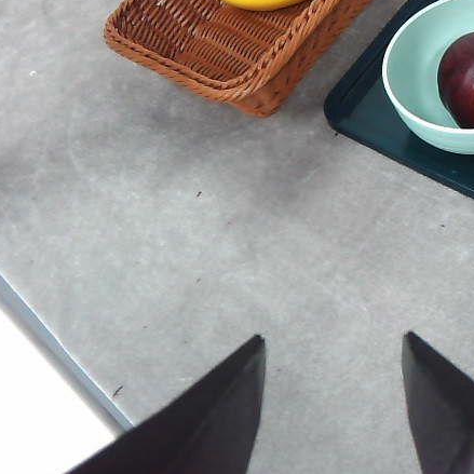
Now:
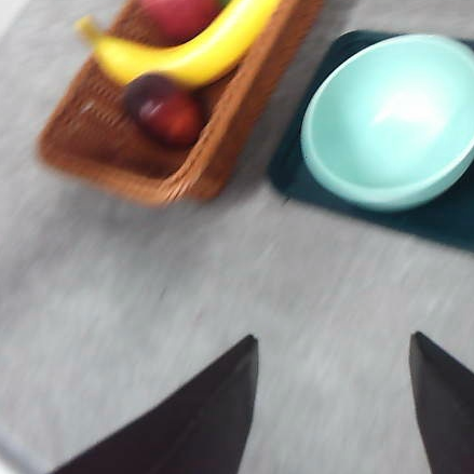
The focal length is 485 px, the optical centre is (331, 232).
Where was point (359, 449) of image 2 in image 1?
[362, 372]
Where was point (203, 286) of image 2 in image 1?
[239, 195]
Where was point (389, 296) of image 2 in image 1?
[422, 240]
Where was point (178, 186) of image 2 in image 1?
[238, 90]
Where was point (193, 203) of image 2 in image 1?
[246, 116]
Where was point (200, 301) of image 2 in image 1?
[233, 209]
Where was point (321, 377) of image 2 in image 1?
[338, 300]
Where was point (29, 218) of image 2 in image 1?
[78, 99]
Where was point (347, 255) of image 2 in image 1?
[388, 194]
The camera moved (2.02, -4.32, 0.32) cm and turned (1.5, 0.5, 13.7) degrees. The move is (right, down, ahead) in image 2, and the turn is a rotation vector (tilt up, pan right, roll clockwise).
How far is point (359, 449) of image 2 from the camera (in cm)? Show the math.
Same point in image 1: (362, 372)
Lens distortion: small
Without the rotation = (362, 372) rotated by (-1.5, -0.5, -13.7) degrees = (392, 375)
Disparity in y = 375 - 449 = -74 px
Pixels from centre = 375 - 232 = 143 px
Depth = (focal length * move down - pixels from centre * move ahead) / disparity = (485 * (-4.32) - 143 * 0.32) / (-74) = (-2095.2 - 45.76) / (-74) = -2140.96 / (-74) = 28.9 cm
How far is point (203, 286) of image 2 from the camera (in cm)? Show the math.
Same point in image 1: (239, 195)
Lens distortion: small
Without the rotation = (239, 195) rotated by (-1.5, -0.5, -13.7) degrees = (230, 231)
Disparity in y = 231 - 286 = -55 px
Pixels from centre = 231 - 232 = -1 px
Depth = (focal length * move down - pixels from centre * move ahead) / disparity = (485 * (-4.32) - (-1) * 0.32) / (-55) = (-2095.2 - (-0.32)) / (-55) = -2094.88 / (-55) = 38.1 cm
